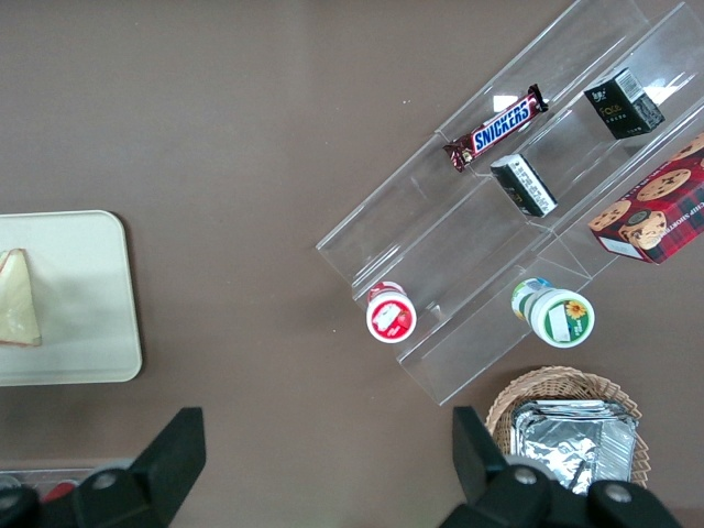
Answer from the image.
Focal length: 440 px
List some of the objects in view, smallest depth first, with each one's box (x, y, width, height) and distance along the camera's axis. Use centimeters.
white plastic bottle: [512, 278, 83, 70], 37.6 cm
chocolate candy bar: [491, 154, 66, 63], 42.9 cm
red white container: [366, 282, 51, 61], 43.7 cm
chocolate candy bar: [443, 85, 105, 87], 50.8 cm
clear plastic tray: [318, 2, 386, 402], 62.4 cm
round wicker basket: [486, 366, 164, 121], 63.6 cm

